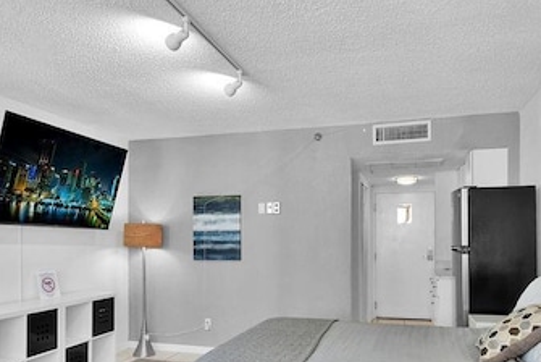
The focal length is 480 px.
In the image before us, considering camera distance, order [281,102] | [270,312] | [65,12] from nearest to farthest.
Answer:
[65,12] < [281,102] < [270,312]

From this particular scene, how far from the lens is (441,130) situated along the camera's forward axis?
486 centimetres

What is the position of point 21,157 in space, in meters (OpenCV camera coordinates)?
(-2.02, -0.18, 3.86)

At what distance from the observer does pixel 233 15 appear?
268 centimetres

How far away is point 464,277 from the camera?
13.6 feet

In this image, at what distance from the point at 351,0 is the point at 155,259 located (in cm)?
398

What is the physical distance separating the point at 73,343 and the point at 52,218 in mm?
1151

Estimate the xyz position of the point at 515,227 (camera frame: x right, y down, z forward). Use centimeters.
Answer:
(200, 39, 397)

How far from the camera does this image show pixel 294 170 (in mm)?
5259

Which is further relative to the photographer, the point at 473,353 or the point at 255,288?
the point at 255,288

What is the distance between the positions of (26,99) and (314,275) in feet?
10.6

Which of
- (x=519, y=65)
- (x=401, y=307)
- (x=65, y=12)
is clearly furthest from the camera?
(x=401, y=307)

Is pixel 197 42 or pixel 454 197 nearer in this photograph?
pixel 197 42

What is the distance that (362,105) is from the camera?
4467 millimetres

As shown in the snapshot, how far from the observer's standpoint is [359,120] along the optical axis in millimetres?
4993

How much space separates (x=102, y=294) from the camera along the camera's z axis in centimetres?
463

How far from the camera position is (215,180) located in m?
5.49

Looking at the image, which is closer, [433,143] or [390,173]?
[433,143]

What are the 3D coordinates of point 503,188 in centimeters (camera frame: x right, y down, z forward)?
(192, 8, 404)

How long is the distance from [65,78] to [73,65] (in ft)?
1.03

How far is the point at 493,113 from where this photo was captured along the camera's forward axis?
476cm

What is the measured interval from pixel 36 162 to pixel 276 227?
2.48m

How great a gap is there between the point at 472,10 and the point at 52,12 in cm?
222
